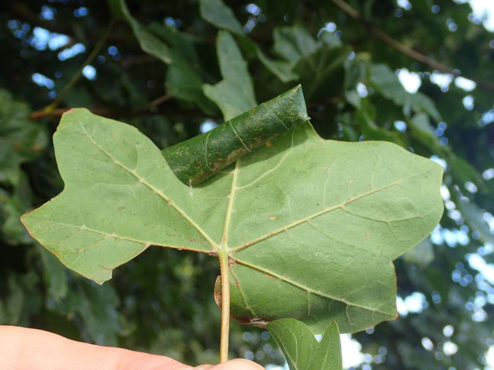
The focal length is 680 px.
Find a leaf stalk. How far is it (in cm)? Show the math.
Pixel: (224, 305)
Endpoints: (224, 250), (224, 361)
Size in pixels = 361 - 250 = 111 px
Real size ≈ 2.0 cm
Depth = focal length · real size / size in pixels = 680 · 2.0 / 111 = 12.3 cm
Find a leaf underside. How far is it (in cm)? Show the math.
Pixel: (247, 212)
Endpoints: (25, 215), (425, 236)
Size in pixels = √((425 - 25)² + (236 - 215)²) = 401 px
Real size ≈ 7.6 cm
Depth = focal length · real size / size in pixels = 680 · 7.6 / 401 = 12.9 cm
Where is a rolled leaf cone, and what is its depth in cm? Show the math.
Pixel: (235, 137)
Endpoints: (173, 170), (304, 100)
Size in pixels = √((304 - 173)² + (170 - 100)²) = 149 px
Real size ≈ 2.8 cm
Depth = focal length · real size / size in pixels = 680 · 2.8 / 149 = 12.8 cm
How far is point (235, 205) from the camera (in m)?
0.13
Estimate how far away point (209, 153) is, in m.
0.13
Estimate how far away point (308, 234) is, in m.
0.13
